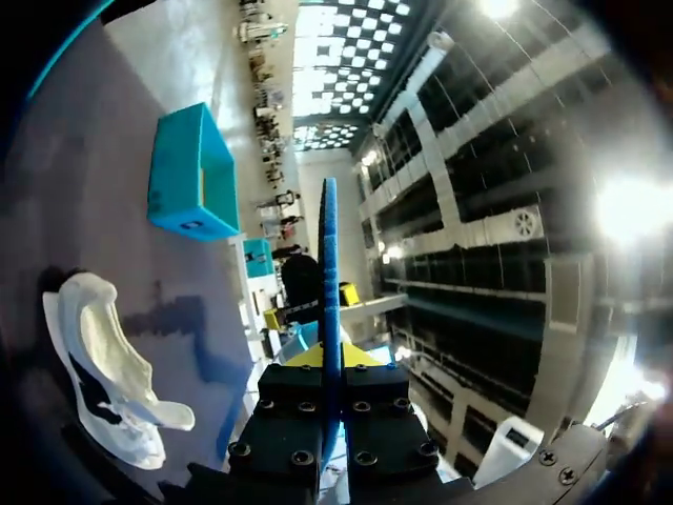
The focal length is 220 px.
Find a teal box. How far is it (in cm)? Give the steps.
Pixel: (256, 247)
Opposite edges: (256, 239), (261, 276)
Size in the image = sqrt((261 - 256)^2 + (276 - 239)^2) = 37 px
Physical size ≈ 27.4 cm
Distance = focal length * physical size / size in the image = 220 * 27.4 / 37 = 162.9 cm
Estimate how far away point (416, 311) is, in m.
6.544
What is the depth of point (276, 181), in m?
7.365
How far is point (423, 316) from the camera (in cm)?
627.0
